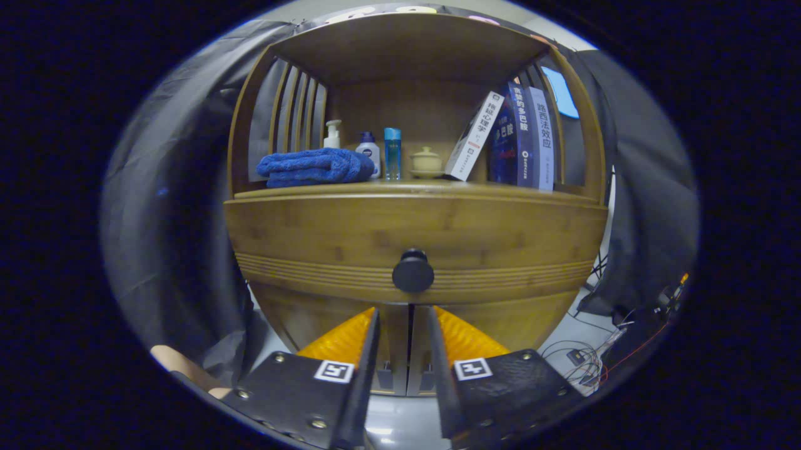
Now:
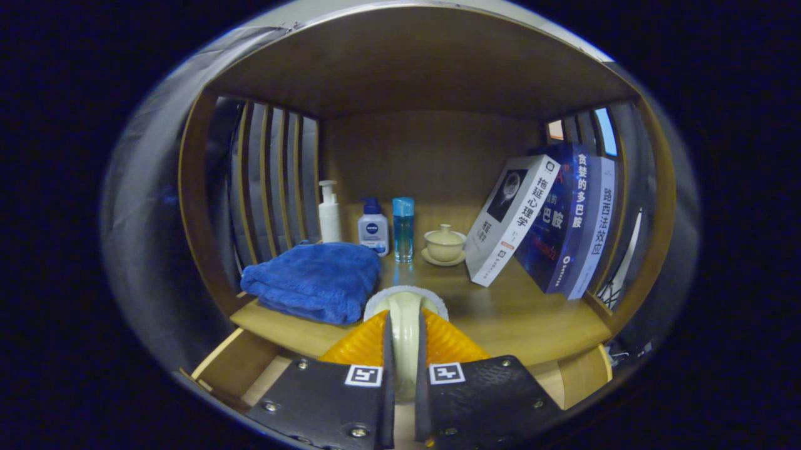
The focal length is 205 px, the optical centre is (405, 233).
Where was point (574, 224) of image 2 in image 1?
[522, 127]
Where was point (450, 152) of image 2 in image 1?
[428, 106]
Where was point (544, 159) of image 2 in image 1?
[491, 93]
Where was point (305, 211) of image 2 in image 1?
[312, 145]
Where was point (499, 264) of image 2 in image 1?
[471, 159]
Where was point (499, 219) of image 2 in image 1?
[466, 135]
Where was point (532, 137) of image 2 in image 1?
hidden
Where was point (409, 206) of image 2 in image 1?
[397, 133]
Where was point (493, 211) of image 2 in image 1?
[463, 137]
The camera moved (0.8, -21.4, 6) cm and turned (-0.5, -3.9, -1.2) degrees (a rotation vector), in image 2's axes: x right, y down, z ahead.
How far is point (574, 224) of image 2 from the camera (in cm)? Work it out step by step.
Same point in image 1: (522, 127)
Lens distortion: too large to triangulate
Depth ≈ 21.4 cm
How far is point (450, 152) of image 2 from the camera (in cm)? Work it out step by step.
Same point in image 1: (428, 106)
Lens distortion: too large to triangulate
Depth ≈ 40.1 cm
